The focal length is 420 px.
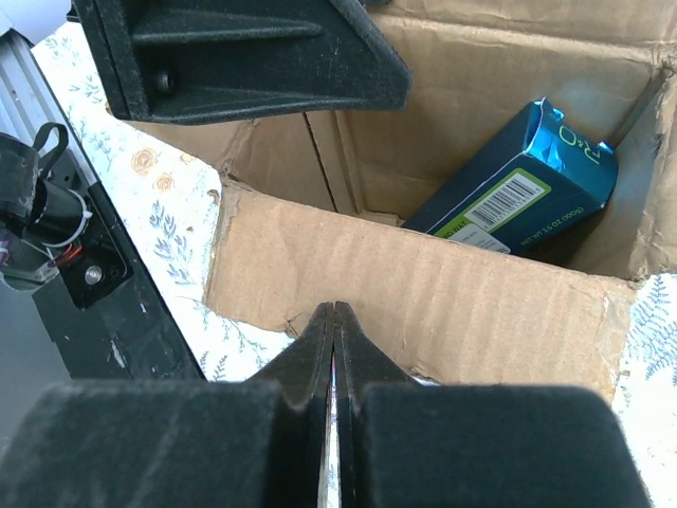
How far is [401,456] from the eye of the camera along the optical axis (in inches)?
1.20

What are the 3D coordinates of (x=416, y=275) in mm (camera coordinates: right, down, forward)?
(27, 6, 145)

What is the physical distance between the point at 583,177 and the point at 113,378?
430 millimetres

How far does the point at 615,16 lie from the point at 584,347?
130 millimetres

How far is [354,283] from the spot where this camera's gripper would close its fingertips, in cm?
1.3

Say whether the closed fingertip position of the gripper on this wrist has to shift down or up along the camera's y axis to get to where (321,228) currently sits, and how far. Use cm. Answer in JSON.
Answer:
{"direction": "up", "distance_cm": 3.1}

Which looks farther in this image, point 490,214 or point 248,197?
point 490,214

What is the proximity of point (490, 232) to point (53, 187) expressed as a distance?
41.6 centimetres

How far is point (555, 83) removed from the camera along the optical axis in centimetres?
19.0

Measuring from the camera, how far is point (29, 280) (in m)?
0.454

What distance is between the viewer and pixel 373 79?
123 mm

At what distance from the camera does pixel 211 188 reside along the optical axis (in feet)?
1.438

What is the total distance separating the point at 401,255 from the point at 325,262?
0.028 metres

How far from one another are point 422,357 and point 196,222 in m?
0.346

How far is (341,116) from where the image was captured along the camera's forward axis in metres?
0.266

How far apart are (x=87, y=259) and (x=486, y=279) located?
438 millimetres

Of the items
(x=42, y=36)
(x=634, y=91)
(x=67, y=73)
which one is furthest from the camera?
(x=42, y=36)

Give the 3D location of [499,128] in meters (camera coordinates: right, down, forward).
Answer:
(0.088, -0.071, 0.226)

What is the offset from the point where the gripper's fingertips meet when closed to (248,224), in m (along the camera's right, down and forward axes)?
(-0.035, -0.032, 0.015)

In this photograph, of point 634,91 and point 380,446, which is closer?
point 380,446

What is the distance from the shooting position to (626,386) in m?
0.322

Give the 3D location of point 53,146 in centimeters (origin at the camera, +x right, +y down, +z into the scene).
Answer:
(-33.0, -12.9, 47.5)

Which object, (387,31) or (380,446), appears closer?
(380,446)

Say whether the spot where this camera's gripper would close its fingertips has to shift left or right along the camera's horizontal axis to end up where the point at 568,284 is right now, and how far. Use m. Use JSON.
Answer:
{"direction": "right", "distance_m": 0.078}

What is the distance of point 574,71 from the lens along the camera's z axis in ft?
0.595

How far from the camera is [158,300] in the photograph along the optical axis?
1.386 ft

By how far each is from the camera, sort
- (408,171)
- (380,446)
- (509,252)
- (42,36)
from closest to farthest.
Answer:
(380,446), (509,252), (408,171), (42,36)
